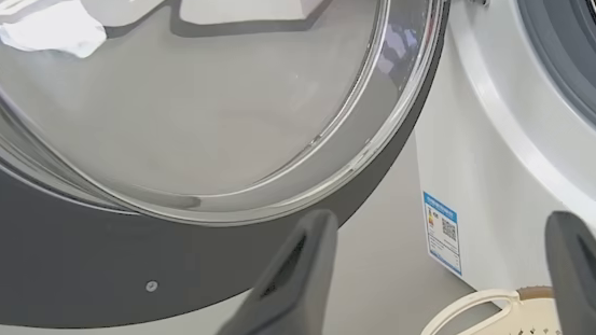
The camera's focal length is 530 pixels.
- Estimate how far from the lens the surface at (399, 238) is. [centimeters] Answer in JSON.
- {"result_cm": 77.5}
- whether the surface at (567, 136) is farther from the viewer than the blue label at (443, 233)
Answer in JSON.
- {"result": false}
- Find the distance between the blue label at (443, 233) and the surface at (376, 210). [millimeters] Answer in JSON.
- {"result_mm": 181}
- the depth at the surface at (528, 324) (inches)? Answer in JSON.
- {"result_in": 19.0}
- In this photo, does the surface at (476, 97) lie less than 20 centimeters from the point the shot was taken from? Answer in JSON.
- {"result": false}
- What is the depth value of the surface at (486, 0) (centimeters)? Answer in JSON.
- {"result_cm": 43.9}
